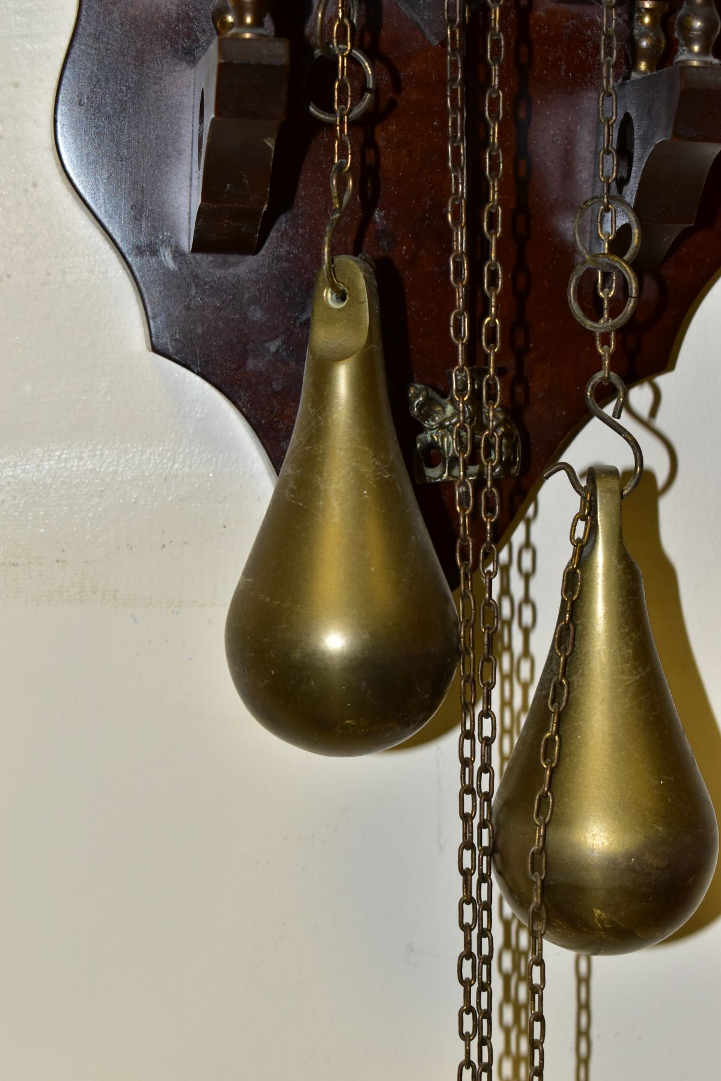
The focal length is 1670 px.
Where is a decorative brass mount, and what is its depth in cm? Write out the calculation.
Position in the image: (441, 432)
Edges: (411, 414), (520, 459)
Size in the image = sqrt((520 - 411)**2 + (459 - 414)**2) = 118 px
Real size ~ 3.6 cm
Distance from the camera = focal length * real size / size in the image = 1670 * 3.6 / 118 = 50.9 cm
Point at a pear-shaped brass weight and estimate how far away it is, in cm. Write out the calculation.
Position in the image: (343, 560)
Edges: (343, 750), (347, 257)
Size in the image = sqrt((347 - 343)**2 + (750 - 257)**2) = 493 px
Real size ~ 13.5 cm
Distance from the camera = focal length * real size / size in the image = 1670 * 13.5 / 493 = 45.7 cm
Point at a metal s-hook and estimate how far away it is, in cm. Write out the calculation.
Position in the image: (616, 424)
Edges: (598, 372), (637, 483)
Size in the image = sqrt((637 - 598)**2 + (483 - 372)**2) = 118 px
Real size ~ 3.3 cm
Distance from the camera = focal length * real size / size in the image = 1670 * 3.3 / 118 = 46.7 cm
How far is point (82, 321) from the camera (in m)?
0.503
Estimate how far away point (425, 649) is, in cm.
45.4
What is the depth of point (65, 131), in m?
0.485
